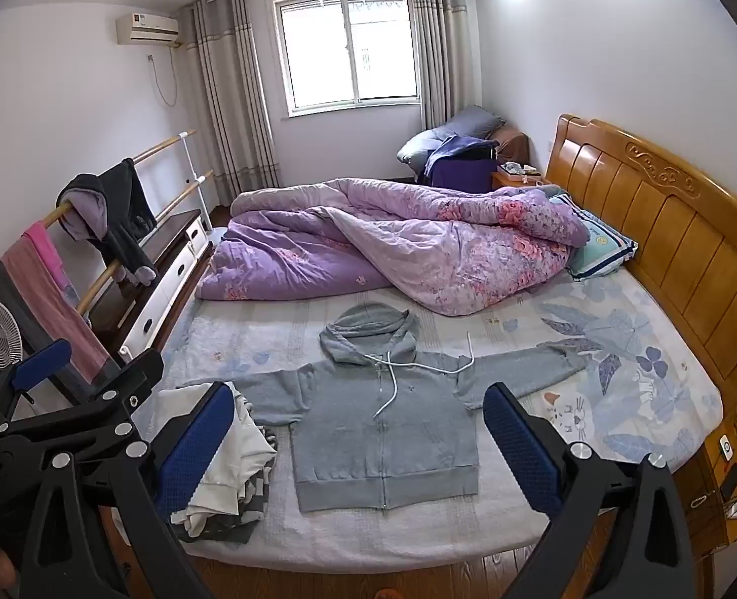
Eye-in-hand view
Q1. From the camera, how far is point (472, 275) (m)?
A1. 0.928 meters

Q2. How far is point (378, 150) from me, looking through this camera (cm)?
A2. 290.5 centimeters

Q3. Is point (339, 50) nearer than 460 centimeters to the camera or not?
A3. yes

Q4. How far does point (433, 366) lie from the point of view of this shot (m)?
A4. 0.789 meters

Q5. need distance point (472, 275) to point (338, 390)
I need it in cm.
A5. 52.6 centimeters

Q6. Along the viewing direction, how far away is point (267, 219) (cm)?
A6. 130.4 centimeters

